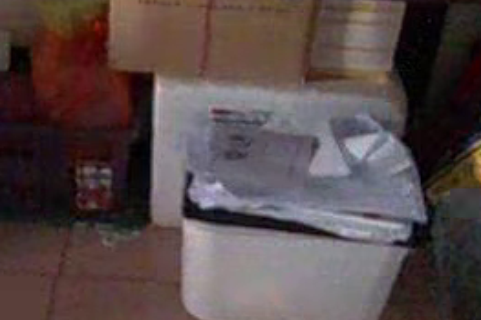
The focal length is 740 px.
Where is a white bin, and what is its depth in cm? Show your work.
Location: (244, 275)
Edges: (183, 267), (388, 294)
Span in the image = √((388 - 183)² + (294 - 267)²) = 207 px
True span ≈ 28.6 cm
Depth = focal length · true span / span in the image = 740 · 28.6 / 207 = 102.2 cm
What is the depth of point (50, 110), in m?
1.189
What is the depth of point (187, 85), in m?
1.108
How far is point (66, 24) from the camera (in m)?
1.134
